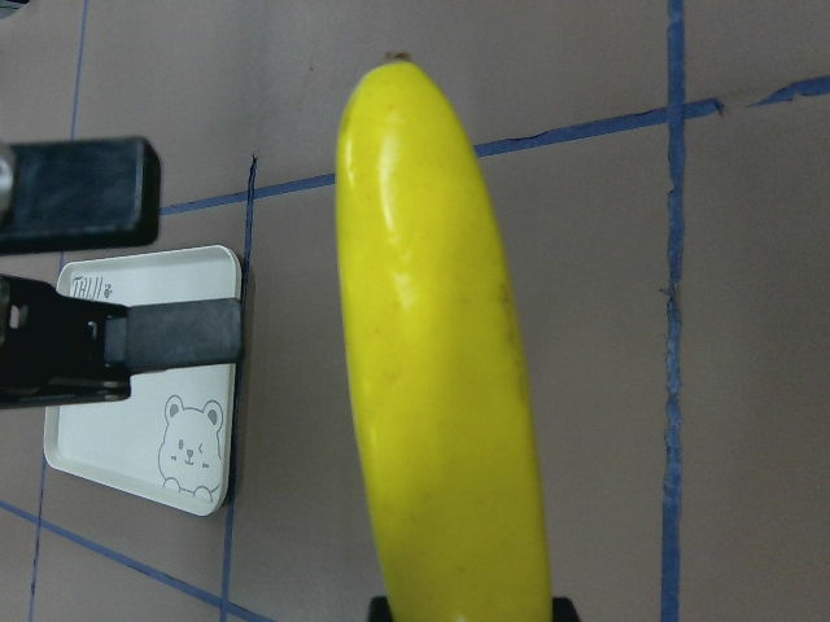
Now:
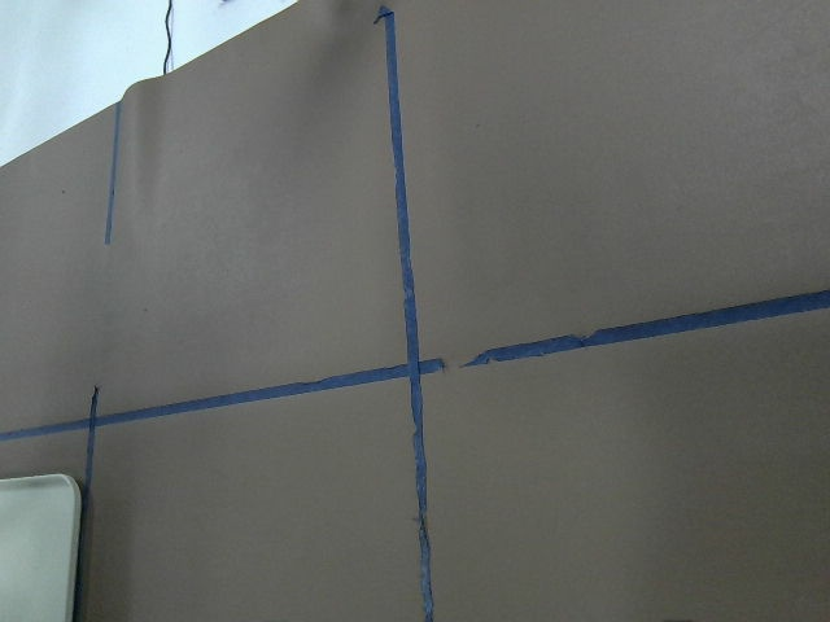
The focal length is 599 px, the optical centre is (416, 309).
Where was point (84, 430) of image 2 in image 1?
[242, 203]
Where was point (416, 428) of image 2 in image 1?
[674, 184]
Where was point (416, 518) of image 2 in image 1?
[665, 289]
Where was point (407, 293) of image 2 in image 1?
[673, 18]
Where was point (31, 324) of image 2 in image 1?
[178, 94]
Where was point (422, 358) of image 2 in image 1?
[689, 99]
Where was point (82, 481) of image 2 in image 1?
[241, 254]
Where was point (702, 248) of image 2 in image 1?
out of view
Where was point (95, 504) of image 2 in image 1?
[257, 276]
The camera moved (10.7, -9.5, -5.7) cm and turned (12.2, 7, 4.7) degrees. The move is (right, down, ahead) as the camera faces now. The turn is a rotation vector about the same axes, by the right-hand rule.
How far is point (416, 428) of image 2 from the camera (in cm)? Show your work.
Same point in image 1: (674, 184)
Lens distortion: small
Without the rotation = (674, 184) rotated by (-12.2, -7, -4.7) degrees = (581, 299)
Parallax in x = 581 - 416 = 165 px
Pixels from centre = 581 - 416 = 165 px
Depth = (focal length * move right - pixels from centre * move ahead) / parallax = (599 * 10.7 - 165 * (-5.7)) / 165 = (6409.3 - (-940.5)) / 165 = 7349.8 / 165 = 44.5 cm
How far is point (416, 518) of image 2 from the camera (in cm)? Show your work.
Same point in image 1: (665, 289)
Lens distortion: small
Without the rotation = (665, 289) rotated by (-12.2, -7, -4.7) degrees = (588, 399)
Parallax in x = 588 - 416 = 172 px
Pixels from centre = 588 - 416 = 172 px
Depth = (focal length * move right - pixels from centre * move ahead) / parallax = (599 * 10.7 - 172 * (-5.7)) / 172 = (6409.3 - (-980.4)) / 172 = 7389.7 / 172 = 43.0 cm
